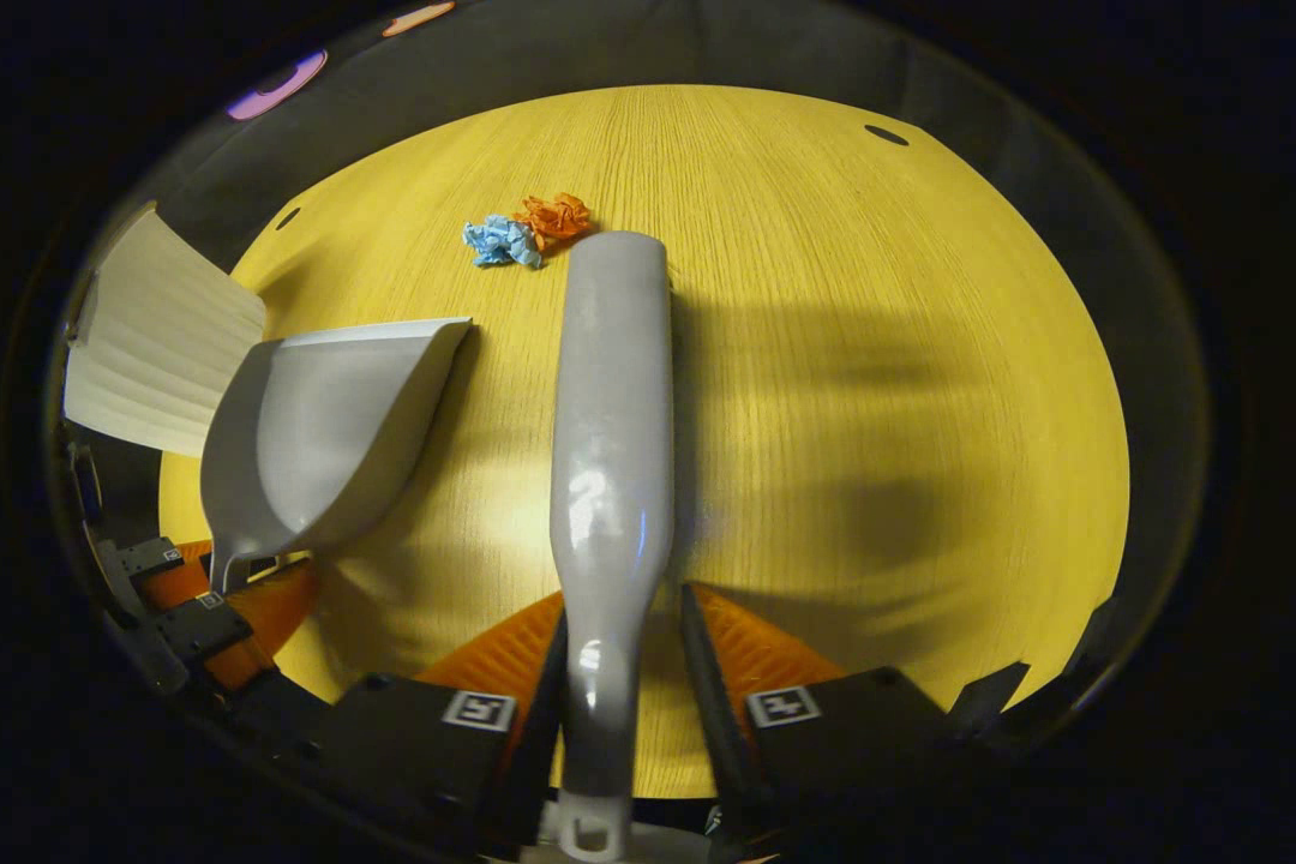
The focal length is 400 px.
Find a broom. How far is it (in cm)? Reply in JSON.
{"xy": [612, 456], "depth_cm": 11.1}
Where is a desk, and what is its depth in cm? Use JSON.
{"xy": [879, 360], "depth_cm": 15.2}
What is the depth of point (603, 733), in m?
0.09
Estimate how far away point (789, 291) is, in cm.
16.2
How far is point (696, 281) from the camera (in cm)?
16.9
